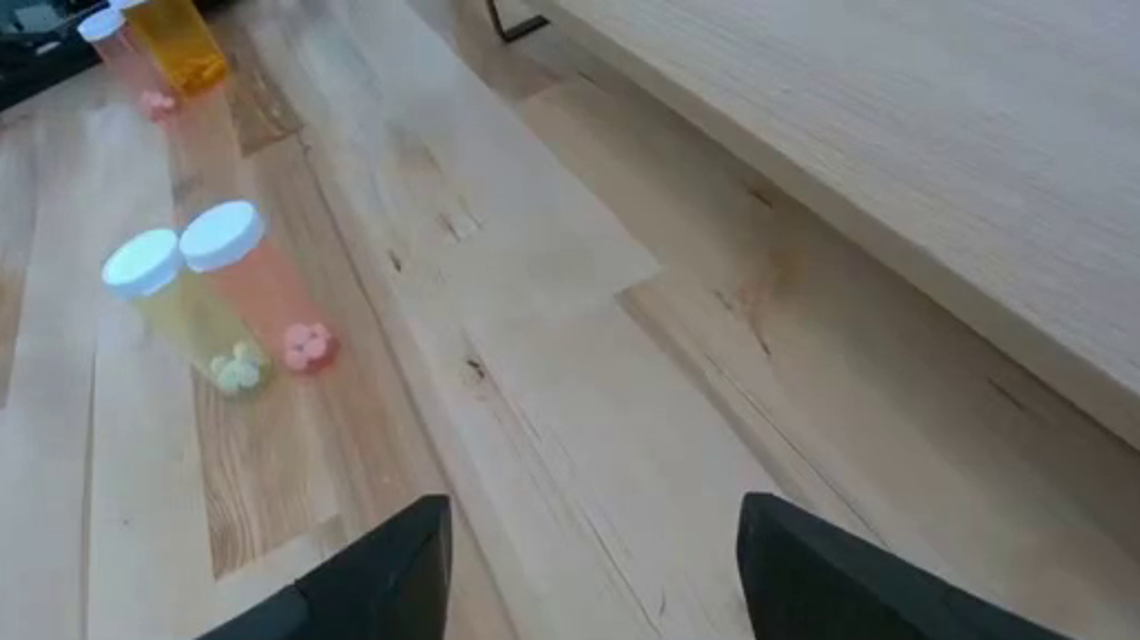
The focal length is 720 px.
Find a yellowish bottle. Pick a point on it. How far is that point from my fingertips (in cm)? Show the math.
Where the fingertips would meet: at (604, 521), depth ≈ 10.9 cm
Yellowish bottle: at (167, 291), depth ≈ 23.4 cm
Forward = object depth - fingertip depth = 23.4 - 10.9 = 12.5 cm
Right of the fingertips ≈ -13.1 cm
Down from the fingertips ≈ -5.4 cm
Straight-line distance = √(forward² + right² + down²) = √(12.5² + (-13.1)² + (-5.4)²) = 18.9 cm
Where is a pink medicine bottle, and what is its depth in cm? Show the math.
Pixel: (231, 253)
Edges: (201, 215), (334, 355)
Size in pixels = √((334 - 201)² + (355 - 215)²) = 193 px
Actual size ≈ 6.5 cm
Distance from the camera = focal length × actual size / size in pixels = 720 × 6.5 / 193 = 24.2 cm
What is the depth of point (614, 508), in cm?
19.8
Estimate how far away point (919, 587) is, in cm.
7.3
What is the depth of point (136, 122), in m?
0.482
